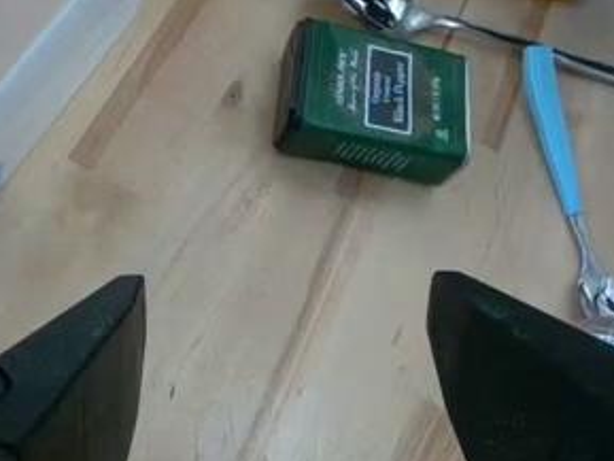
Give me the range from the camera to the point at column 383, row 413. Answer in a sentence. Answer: The point at column 383, row 413 sits about 292 millimetres away.
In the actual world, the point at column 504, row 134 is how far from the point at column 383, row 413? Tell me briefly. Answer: 155 millimetres or so.
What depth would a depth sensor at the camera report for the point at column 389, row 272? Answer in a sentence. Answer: The point at column 389, row 272 sits about 313 millimetres away.
